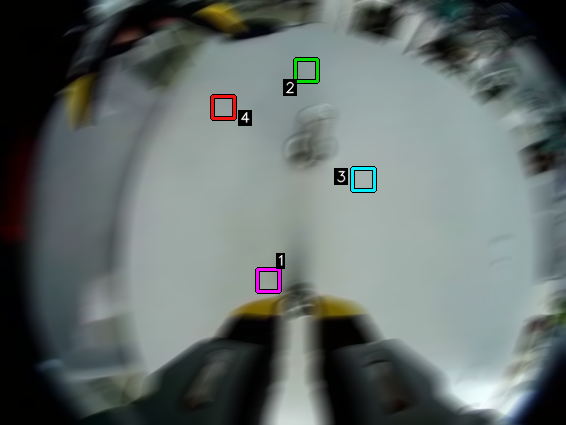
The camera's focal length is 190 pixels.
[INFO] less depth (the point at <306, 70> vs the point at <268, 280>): the point at <268, 280>
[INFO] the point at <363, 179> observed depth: 0.180 metres
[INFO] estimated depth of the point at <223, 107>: 0.197 metres
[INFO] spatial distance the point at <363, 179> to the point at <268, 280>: 0.136 metres
